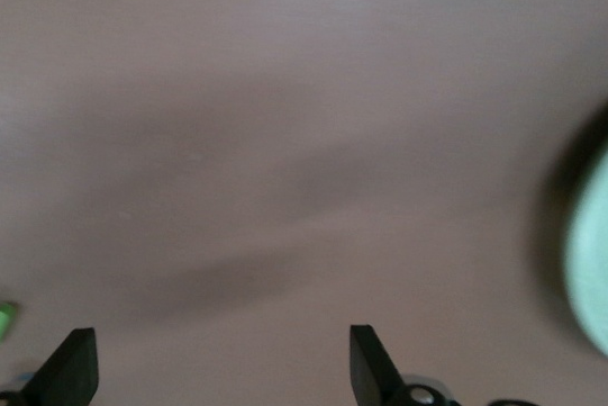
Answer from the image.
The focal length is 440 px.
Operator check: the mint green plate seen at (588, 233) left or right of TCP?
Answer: Right, that's it.
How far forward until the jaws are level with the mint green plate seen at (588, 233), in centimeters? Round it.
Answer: 8 cm or so.
